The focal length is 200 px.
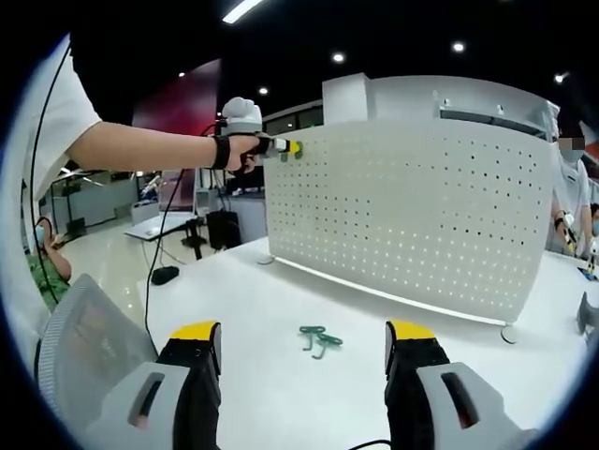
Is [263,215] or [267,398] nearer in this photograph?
[267,398]

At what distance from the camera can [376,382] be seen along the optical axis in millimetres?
201

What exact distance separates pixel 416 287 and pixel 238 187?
2.960 m

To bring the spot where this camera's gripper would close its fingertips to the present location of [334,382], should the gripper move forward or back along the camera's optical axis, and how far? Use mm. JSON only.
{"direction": "forward", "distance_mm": 83}

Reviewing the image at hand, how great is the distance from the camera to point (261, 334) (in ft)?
1.018

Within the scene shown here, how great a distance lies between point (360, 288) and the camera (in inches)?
17.32

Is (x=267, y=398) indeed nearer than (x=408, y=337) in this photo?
No

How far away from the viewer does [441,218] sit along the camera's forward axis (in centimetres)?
28.9

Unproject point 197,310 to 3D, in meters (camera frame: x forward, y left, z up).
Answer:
(0.359, 0.225, -0.170)

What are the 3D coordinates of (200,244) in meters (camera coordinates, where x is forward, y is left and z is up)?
(3.019, 1.717, -0.208)

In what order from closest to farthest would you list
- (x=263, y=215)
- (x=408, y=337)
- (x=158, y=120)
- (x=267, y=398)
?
(x=408, y=337), (x=267, y=398), (x=158, y=120), (x=263, y=215)

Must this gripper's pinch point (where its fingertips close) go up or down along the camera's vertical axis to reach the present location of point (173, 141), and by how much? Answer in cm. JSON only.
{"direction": "up", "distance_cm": 19.0}

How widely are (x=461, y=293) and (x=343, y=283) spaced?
28.2 cm

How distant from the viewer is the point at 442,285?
30.8cm

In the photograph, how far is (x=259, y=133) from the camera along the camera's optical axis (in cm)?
34.1

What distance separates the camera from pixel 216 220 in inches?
100.26

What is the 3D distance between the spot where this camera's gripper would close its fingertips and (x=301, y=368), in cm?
18.2

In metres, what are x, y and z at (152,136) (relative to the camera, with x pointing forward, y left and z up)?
(0.198, 0.216, 0.137)

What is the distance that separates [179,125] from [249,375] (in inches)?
33.06

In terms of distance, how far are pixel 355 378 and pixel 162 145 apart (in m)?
0.429

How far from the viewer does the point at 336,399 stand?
0.599 feet

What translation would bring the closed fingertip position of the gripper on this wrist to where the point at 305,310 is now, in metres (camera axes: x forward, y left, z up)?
(0.247, 0.006, -0.102)

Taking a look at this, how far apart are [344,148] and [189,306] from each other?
0.484 metres

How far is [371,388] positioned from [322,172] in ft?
1.387

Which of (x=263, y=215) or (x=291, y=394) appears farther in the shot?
(x=263, y=215)

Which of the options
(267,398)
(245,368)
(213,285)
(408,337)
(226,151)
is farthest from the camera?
(213,285)

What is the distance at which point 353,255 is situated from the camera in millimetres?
433
